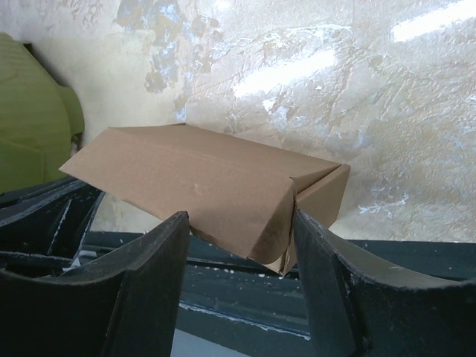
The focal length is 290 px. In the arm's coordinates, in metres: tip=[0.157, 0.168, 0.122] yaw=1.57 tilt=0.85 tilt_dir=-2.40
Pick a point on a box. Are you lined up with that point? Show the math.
Box: pixel (240, 189)
Where the gripper would land, going straight down: (241, 218)
Error right in the image ≈ -0.009 m
Error up in the image ≈ 0.010 m
Image right, in the arm's axes = (cos(yaw), sin(yaw)) = (cos(1.57), sin(1.57)) = (0.001, 1.000)
Image up, in the arm's axes = (-sin(yaw), cos(yaw)) = (-1.000, 0.001)
Move = error right * image right + error up * image up = -0.009 * (0.001, 1.000) + 0.010 * (-1.000, 0.001) = (-0.010, -0.009) m
Goal = tip + move = (0.157, 0.168) + (-0.010, -0.009) = (0.147, 0.159) m
Length of the move = sqrt((-0.010)^2 + (-0.009)^2) = 0.013 m
Lined up (within 0.02 m)? 0.013 < 0.02, so yes
